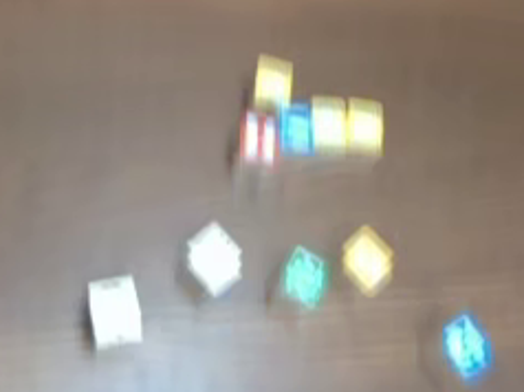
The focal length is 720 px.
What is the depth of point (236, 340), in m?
0.500
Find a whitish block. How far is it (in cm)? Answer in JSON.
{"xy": [115, 313], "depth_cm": 46.1}
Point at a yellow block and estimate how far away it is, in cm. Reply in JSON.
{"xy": [364, 109], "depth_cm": 59.0}
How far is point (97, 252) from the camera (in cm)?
51.1
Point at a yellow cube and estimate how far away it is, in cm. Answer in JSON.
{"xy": [364, 249], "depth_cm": 52.5}
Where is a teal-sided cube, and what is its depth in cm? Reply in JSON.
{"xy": [307, 269], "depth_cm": 50.6}
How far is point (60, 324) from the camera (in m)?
0.480
